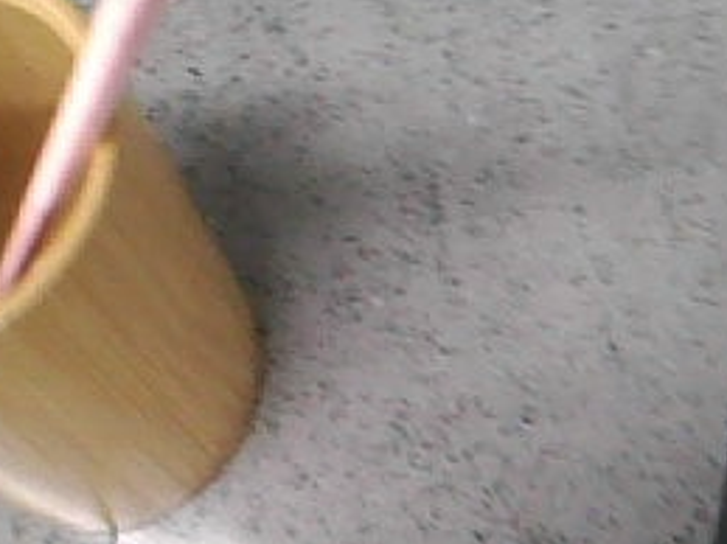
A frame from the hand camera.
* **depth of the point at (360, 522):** 336 mm
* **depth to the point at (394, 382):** 347 mm
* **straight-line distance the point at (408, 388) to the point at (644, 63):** 109 mm
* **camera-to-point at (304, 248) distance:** 364 mm
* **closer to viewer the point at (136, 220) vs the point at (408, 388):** The point at (136, 220)
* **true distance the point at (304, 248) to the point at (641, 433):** 97 mm
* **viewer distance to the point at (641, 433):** 335 mm
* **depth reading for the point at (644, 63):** 370 mm
